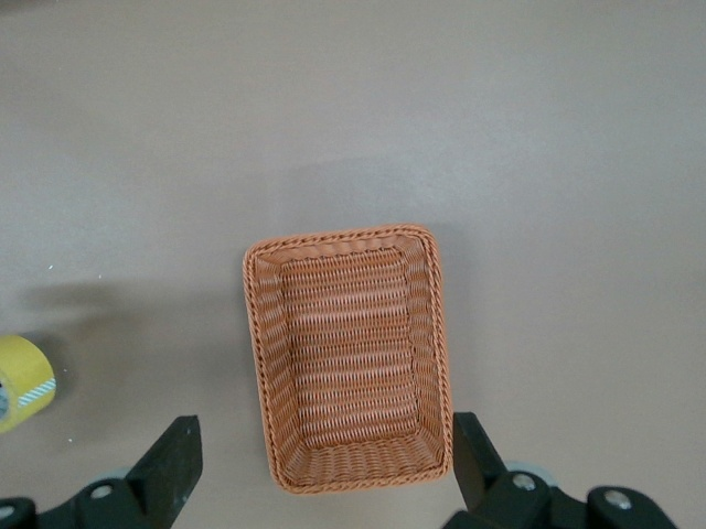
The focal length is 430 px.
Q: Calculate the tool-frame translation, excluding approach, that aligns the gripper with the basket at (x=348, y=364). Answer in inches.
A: right: 0.2 in, down: 5.1 in
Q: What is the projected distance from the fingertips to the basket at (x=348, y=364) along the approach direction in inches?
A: 16.8 in
